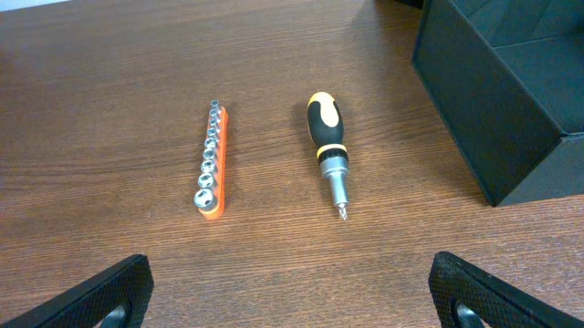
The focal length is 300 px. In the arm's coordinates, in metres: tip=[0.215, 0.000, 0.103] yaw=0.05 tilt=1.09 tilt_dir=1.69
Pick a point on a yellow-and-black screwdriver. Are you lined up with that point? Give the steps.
Yellow-and-black screwdriver: at (325, 121)
Going straight down, the gripper lands at: (312, 322)
Gap right in the picture ≈ 0.016 m
Gap up in the picture ≈ 0.146 m
Picture right, in the arm's axes = (cos(yaw), sin(yaw)) = (cos(0.05), sin(0.05)) = (0.999, 0.050)
Picture up, in the arm's axes = (-sin(yaw), cos(yaw)) = (-0.050, 0.999)
Move = gap right × picture right + gap up × picture up = 0.016 × (0.999, 0.050) + 0.146 × (-0.050, 0.999) = (0.009, 0.147) m
Target = tip + move = (0.215, 0.000) + (0.009, 0.147) = (0.224, 0.147) m
Length of the move = √(0.009² + 0.147²) = 0.147 m
Lined up (within 0.02 m)? 0.147 ≥ 0.02, so no
